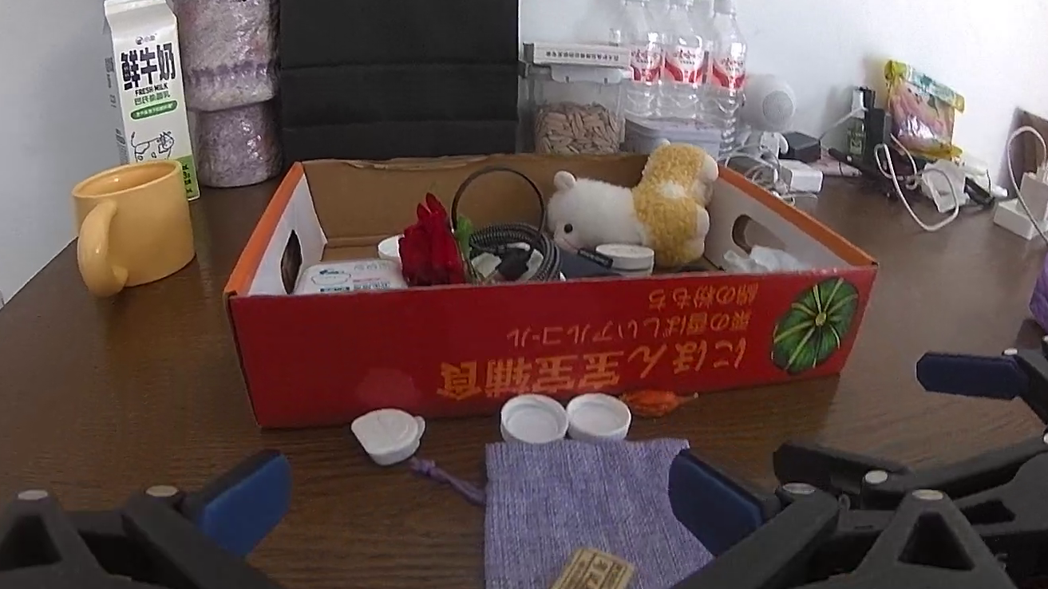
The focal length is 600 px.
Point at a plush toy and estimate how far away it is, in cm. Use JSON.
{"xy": [664, 215], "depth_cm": 39.4}
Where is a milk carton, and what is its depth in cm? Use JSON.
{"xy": [145, 75], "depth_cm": 49.6}
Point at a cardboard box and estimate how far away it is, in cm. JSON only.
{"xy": [433, 349], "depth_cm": 25.1}
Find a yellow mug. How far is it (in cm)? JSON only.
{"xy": [132, 208], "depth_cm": 37.2}
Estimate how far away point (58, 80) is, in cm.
61.5
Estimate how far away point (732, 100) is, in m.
0.70
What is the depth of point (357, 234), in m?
0.46
